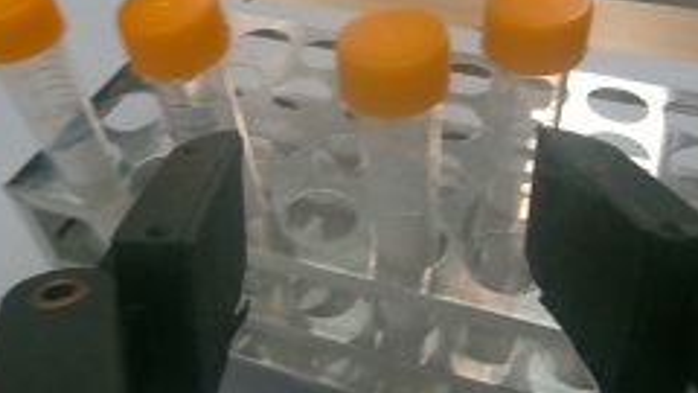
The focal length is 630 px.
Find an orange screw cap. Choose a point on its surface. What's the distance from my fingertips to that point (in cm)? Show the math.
Where the fingertips would meet: pixel (392, 234), depth ≈ 11.2 cm
Orange screw cap: pixel (391, 48), depth ≈ 11.1 cm
Forward = object depth - fingertip depth = 11.1 - 11.2 = -0.1 cm
Right of the fingertips ≈ 0.0 cm
Down from the fingertips ≈ -3.3 cm
Straight-line distance = sqrt(forward^2 + right^2 + down^2) = sqrt((-0.1)^2 + 0.0^2 + (-3.3)^2) = 3.3 cm
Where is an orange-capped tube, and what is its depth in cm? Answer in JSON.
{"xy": [1, 10], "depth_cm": 13.1}
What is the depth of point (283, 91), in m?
0.197
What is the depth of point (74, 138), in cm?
16.0
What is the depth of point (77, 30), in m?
0.370
